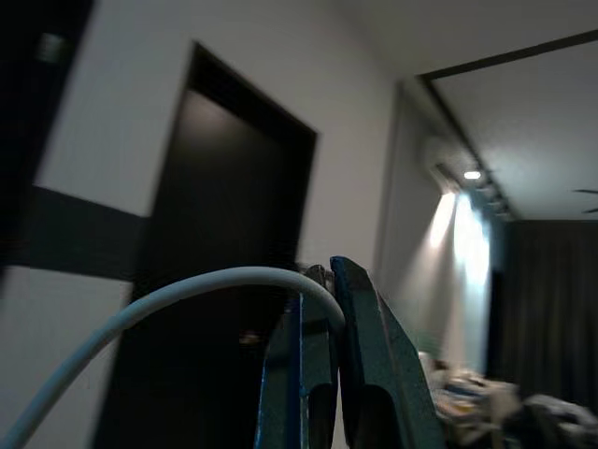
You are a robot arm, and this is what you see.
So how far away from us is the surface at (395,369) in this picture in cm? 6.6
Please report the distance between the lens and the surface at (43,112). Answer in cm. 86.3
The surface at (267,390) is how far from the camera in cm? 6.4
In this picture, how far from the camera is the surface at (345,264) in cm? 9.1
Which of the two, the surface at (43,95) or the surface at (365,341), is further from the camera? surface at (43,95)
How much distance separates the camera from the surface at (296,324) in cm? 7.1
